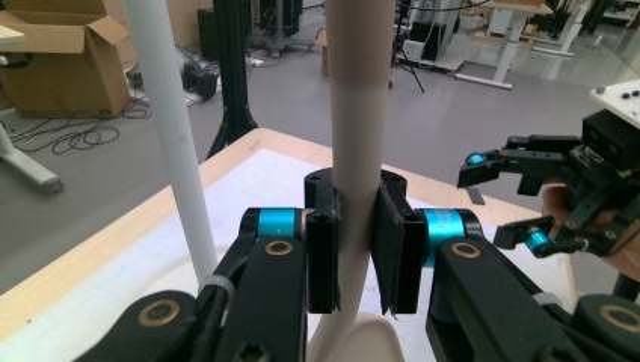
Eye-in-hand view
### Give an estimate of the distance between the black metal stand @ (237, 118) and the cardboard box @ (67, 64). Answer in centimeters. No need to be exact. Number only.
116

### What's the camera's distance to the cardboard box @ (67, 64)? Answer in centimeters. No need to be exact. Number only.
173

